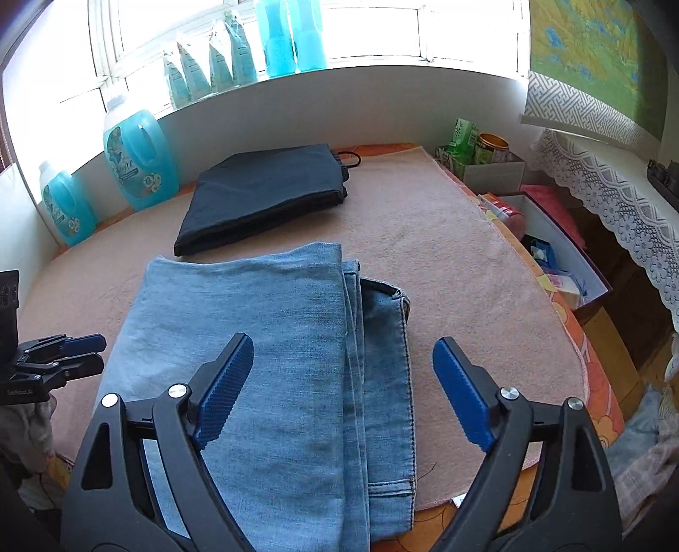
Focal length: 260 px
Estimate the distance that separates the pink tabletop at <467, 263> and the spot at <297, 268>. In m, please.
0.184
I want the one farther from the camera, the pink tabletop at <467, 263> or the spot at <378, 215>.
spot at <378, 215>
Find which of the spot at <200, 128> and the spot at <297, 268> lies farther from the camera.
spot at <200, 128>
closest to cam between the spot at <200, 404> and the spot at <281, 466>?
spot at <200, 404>
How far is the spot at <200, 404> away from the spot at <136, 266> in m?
0.374
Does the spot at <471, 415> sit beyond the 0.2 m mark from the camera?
no
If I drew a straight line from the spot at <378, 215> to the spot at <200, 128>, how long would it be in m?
0.421
